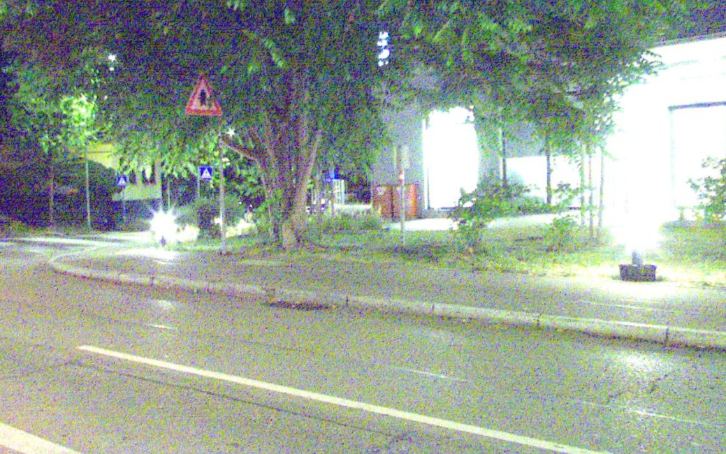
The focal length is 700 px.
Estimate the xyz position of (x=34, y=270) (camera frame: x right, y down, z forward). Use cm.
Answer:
(-610, 82, 1222)

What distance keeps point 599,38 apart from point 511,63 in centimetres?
137

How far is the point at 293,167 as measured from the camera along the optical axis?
44.1ft

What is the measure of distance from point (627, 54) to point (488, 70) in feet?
7.08

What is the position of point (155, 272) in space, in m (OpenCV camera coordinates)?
(-3.22, 0.71, 10.56)

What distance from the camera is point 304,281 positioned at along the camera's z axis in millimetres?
9541

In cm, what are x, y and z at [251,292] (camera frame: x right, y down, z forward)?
(-149, 85, 920)

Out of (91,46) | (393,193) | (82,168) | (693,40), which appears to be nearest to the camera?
(91,46)

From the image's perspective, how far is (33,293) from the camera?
368 inches

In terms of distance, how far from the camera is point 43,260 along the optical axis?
15002 mm

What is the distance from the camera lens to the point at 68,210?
36371 mm

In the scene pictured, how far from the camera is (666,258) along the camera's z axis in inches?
448

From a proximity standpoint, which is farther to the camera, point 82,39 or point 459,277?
point 82,39

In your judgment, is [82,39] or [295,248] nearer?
[82,39]

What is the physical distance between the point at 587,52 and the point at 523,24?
392 cm

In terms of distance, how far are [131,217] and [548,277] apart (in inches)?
1482

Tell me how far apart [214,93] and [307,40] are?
2.21m

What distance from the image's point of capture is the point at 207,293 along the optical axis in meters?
9.53

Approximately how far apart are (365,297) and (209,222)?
42.5ft

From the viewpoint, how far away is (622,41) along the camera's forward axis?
39.2 ft

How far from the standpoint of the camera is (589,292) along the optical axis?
27.9 ft

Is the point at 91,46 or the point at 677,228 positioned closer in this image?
the point at 91,46

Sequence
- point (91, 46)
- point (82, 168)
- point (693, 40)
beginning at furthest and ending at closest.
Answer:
point (82, 168) → point (693, 40) → point (91, 46)
